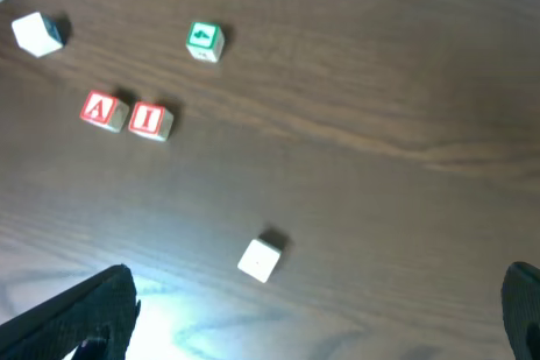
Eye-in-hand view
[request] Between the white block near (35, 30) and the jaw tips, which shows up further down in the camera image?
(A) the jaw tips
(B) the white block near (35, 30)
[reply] (A)
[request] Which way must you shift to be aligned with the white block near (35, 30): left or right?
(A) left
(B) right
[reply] (A)
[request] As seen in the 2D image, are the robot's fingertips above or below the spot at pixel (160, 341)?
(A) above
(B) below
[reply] (A)
